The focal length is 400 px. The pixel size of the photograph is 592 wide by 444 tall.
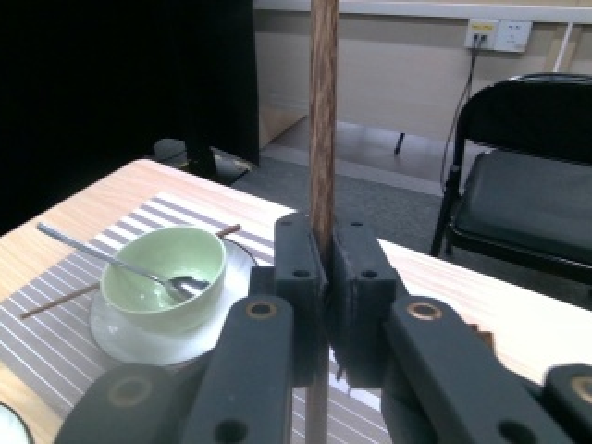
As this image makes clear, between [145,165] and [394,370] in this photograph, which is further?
[145,165]

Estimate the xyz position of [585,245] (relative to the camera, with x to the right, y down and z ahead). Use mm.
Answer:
(562, 45, 795)

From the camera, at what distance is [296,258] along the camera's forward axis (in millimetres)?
86

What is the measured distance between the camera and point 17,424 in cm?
30.8

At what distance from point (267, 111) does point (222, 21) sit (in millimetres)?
692

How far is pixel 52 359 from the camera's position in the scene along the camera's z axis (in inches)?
15.67

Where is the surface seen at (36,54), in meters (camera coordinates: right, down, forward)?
(-0.828, -0.533, 1.239)

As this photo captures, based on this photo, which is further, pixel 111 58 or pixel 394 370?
pixel 111 58

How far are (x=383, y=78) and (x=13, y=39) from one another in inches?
48.41

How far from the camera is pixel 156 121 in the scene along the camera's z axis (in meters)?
1.747

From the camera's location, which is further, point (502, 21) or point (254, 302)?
point (502, 21)

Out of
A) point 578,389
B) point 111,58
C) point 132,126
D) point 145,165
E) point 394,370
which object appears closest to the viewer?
point 578,389

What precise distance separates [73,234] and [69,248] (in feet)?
0.112

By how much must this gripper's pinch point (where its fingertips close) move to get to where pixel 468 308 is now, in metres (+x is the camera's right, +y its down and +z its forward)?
(0.172, 0.082, 0.304)

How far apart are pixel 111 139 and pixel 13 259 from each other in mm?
1177

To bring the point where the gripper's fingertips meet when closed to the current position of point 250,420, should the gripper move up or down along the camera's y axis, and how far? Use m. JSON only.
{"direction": "down", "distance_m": 0.018}

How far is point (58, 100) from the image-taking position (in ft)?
4.403

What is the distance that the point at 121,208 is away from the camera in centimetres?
60.0

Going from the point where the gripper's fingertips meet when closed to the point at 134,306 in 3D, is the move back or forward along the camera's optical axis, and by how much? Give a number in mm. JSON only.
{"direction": "forward", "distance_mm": 293}

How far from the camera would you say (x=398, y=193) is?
1.700 metres

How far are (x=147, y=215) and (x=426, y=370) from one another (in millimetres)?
575

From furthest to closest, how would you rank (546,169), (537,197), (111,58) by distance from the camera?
(111,58) > (546,169) > (537,197)

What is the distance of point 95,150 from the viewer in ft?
5.022

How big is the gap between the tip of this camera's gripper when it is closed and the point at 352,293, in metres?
0.036

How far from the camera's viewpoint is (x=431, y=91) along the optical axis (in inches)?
56.85

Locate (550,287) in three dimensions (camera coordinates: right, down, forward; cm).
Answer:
(76.8, 19.9, 123.4)

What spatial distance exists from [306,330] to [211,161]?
1.832 meters
